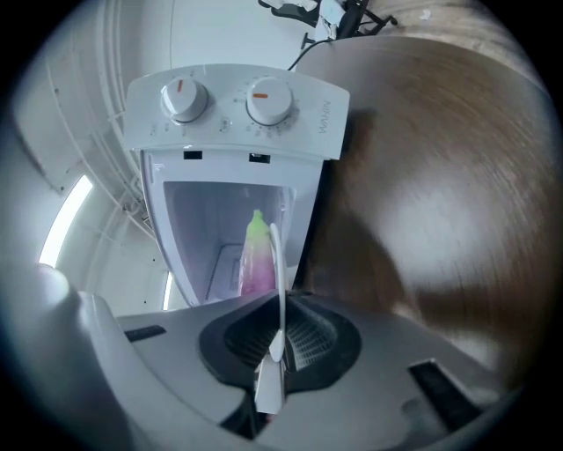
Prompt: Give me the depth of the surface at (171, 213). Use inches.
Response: 6.0 in

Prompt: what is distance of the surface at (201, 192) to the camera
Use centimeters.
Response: 27.1 cm

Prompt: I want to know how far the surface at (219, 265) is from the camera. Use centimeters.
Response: 37.4 cm

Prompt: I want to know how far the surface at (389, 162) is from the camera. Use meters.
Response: 0.087 m

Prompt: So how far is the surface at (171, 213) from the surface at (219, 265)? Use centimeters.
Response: 26.7 cm

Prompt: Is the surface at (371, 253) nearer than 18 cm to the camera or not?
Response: yes

